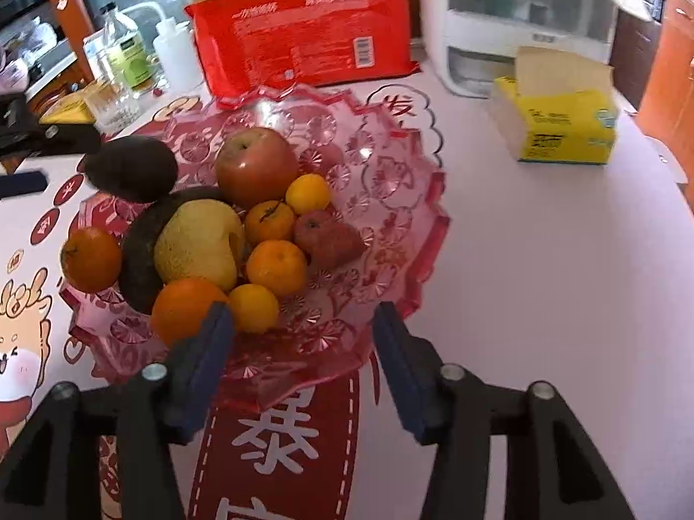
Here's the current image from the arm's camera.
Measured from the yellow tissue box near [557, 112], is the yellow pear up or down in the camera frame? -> down
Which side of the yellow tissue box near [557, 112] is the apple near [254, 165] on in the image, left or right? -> left
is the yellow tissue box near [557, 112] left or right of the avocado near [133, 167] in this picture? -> right
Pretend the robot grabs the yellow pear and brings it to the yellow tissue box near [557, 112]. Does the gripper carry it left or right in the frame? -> right
